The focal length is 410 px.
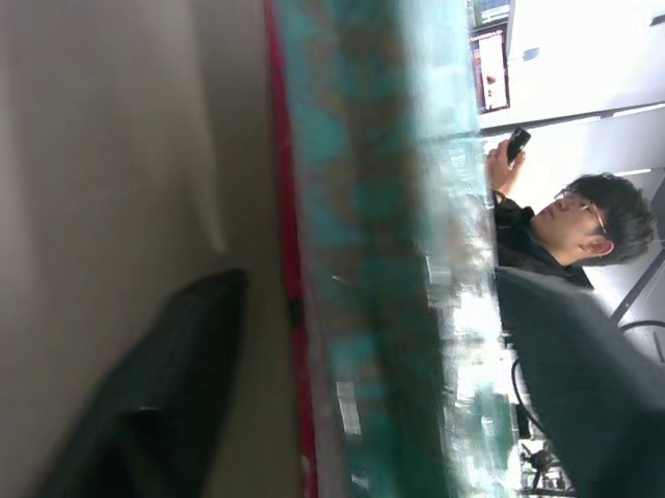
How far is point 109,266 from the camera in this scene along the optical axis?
0.07m

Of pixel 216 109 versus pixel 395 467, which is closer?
pixel 395 467

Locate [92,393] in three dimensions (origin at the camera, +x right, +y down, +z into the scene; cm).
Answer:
(-3.8, 2.3, 6.4)

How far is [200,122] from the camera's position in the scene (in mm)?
95

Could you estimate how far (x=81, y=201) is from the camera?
2.77 inches

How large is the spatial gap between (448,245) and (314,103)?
0.04 m

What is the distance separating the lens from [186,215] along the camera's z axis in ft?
0.28

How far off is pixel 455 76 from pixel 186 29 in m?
0.06

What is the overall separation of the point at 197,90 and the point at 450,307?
74 millimetres

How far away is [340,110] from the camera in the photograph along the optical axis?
77 mm

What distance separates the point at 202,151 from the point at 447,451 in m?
0.08

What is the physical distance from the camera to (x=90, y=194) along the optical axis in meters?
0.07

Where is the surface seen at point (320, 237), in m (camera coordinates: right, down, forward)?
(-0.002, -0.003, 0.081)

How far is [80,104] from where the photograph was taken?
0.07m

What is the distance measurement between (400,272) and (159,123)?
0.192 ft

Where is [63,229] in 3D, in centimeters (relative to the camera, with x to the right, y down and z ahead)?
(-4.5, -0.3, 6.8)

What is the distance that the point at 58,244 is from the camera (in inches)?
2.62

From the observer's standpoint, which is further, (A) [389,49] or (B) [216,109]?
(B) [216,109]

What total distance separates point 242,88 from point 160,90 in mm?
28

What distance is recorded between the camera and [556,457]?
0.08 meters
